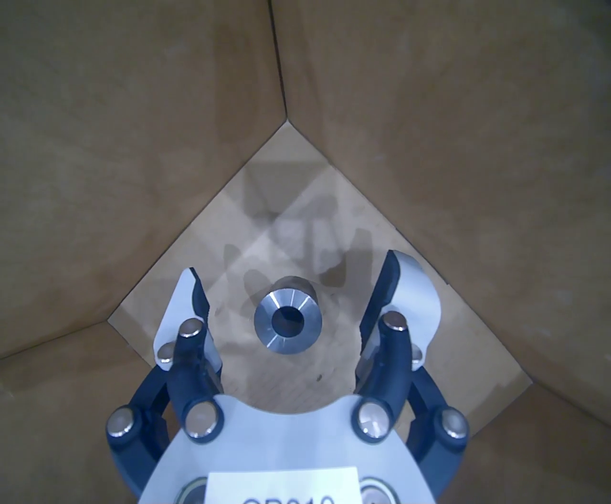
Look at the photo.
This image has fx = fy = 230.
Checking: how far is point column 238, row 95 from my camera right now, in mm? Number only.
112
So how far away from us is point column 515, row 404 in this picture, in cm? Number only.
17.0
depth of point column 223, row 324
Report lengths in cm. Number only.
18.3
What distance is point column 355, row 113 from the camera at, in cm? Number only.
9.9
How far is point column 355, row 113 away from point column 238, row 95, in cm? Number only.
5.9
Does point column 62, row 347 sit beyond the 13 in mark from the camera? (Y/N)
N.
